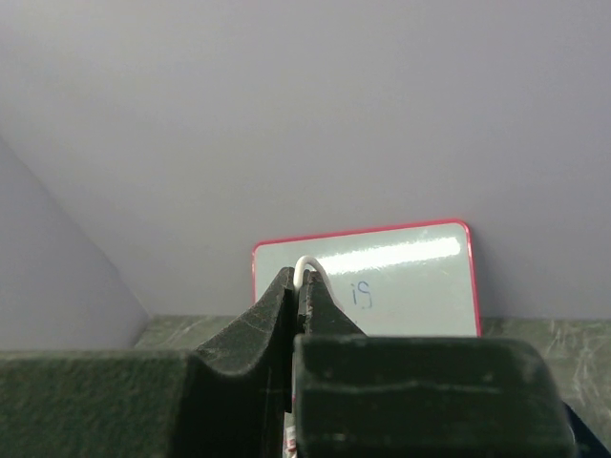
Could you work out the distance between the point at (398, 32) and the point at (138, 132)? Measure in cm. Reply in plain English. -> The 3D distance between the point at (398, 32) and the point at (138, 132) comes to 46.9 centimetres.
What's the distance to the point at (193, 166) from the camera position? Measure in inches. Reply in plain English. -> Looking through the camera, the point at (193, 166) is about 29.5 inches away.
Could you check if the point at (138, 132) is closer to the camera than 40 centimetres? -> no
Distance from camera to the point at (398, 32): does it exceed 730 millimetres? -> no
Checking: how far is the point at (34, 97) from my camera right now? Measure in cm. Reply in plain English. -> Seen from the camera, the point at (34, 97) lies at a depth of 74.2 centimetres.
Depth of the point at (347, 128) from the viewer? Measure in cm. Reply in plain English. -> The camera sees the point at (347, 128) at a depth of 61.1 centimetres.
